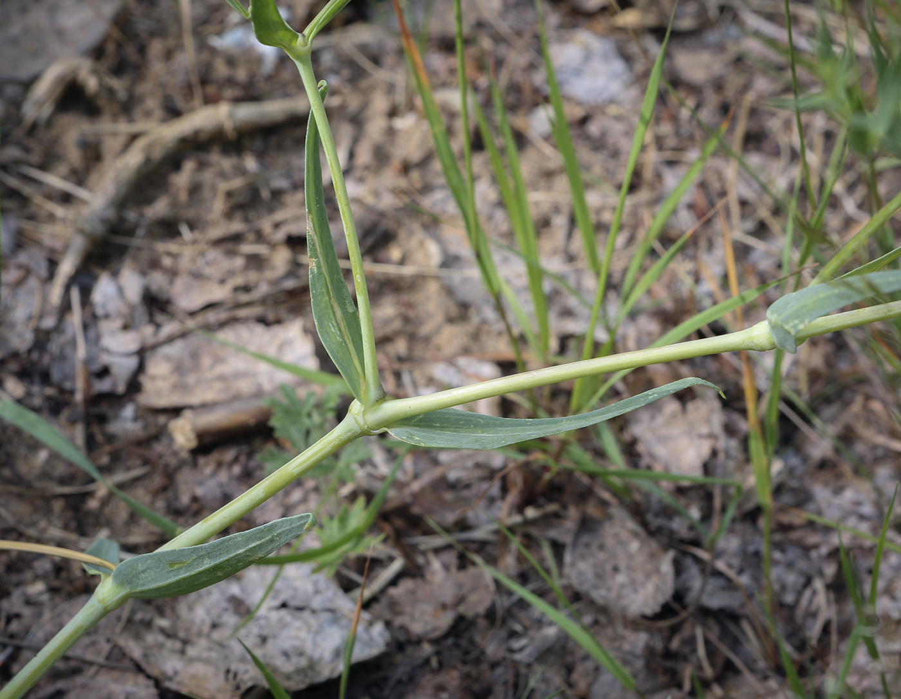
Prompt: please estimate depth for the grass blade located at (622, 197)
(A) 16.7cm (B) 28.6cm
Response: A

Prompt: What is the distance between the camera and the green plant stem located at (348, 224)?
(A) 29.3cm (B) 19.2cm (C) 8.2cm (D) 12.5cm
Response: D

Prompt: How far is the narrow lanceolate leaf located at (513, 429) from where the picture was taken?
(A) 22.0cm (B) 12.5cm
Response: B

